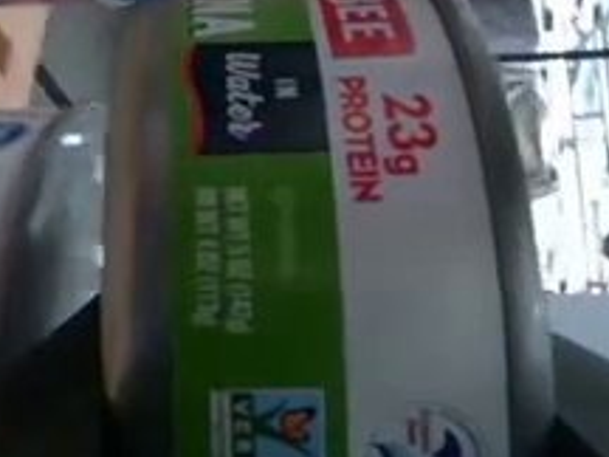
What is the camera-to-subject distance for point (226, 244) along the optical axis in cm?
7.3

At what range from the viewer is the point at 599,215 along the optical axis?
3740mm

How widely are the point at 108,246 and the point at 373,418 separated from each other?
0.026 m

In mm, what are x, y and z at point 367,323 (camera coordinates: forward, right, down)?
(73, 5, 7)

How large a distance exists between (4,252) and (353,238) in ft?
0.178

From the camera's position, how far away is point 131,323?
0.237 ft

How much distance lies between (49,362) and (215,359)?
0.65 inches

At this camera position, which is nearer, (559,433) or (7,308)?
(559,433)

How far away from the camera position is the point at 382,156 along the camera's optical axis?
0.078 meters

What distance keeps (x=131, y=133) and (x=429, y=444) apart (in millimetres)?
35

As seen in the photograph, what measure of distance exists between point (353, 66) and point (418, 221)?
0.64 inches

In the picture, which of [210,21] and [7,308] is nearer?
[210,21]

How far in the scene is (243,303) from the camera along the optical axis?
0.236 ft

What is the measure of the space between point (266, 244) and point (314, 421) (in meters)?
0.014

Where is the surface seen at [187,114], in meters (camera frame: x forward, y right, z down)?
(0.078, -0.010, -0.010)

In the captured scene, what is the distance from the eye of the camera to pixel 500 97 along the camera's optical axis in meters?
0.083

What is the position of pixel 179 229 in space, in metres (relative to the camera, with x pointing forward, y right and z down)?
(0.073, -0.010, 0.000)

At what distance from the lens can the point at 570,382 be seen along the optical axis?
0.079 metres

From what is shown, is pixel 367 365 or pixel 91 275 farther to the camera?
pixel 91 275

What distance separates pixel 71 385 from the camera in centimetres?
7.4

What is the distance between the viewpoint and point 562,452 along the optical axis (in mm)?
72
